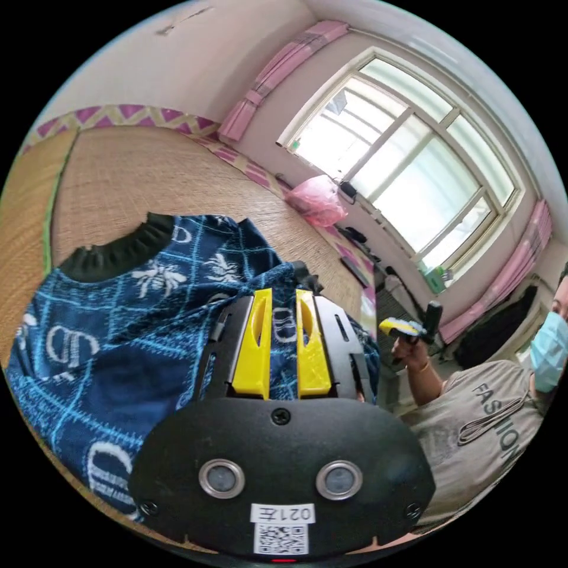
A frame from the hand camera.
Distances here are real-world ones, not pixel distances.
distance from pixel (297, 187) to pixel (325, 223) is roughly 312 millimetres
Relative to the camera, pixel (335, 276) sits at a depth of 693 millimetres.
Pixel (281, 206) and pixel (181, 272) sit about 753 millimetres from each other.
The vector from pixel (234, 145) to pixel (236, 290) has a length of 2172 millimetres.
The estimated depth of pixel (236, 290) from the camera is 299 millimetres.
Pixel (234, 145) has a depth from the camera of 1504 millimetres.
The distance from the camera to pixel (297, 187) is 1009 millimetres.
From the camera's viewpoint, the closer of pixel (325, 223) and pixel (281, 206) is pixel (281, 206).
